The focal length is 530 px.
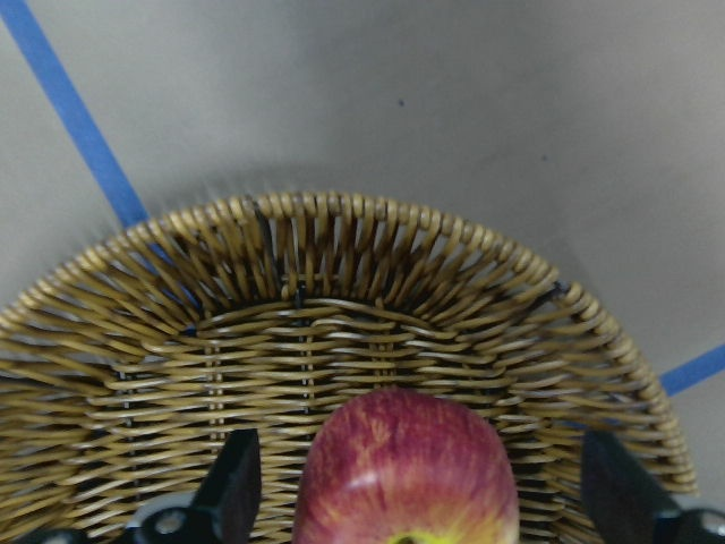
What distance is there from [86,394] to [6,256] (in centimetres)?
6.1

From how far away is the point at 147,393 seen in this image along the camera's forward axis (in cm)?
19.9

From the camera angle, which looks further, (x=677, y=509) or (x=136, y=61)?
(x=136, y=61)

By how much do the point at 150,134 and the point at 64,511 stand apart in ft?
0.473

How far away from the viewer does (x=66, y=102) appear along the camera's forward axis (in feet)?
0.622

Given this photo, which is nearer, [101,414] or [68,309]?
[68,309]

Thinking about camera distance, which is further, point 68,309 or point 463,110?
point 463,110

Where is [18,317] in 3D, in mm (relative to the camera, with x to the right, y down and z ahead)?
(-112, 15, 167)

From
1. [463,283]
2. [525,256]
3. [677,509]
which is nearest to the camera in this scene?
[677,509]

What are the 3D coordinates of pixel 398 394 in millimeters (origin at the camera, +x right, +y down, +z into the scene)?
(8, 40, 172)

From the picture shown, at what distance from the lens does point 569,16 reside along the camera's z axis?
0.628ft

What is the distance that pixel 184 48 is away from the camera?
0.187 m

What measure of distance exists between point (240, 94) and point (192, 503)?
13.9 centimetres

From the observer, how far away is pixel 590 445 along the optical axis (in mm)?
133

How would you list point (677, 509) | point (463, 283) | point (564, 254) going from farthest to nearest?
1. point (564, 254)
2. point (463, 283)
3. point (677, 509)

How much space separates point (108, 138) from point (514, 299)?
0.157 m

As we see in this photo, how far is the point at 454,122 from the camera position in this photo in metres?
0.196

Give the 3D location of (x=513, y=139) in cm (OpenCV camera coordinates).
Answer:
(5.3, -4.9, 19.8)

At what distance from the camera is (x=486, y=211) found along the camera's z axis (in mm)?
202

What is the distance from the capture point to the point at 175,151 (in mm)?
193

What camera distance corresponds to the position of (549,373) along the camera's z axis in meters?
0.200

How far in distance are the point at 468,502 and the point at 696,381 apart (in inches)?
5.10

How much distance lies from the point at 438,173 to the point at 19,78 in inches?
6.09
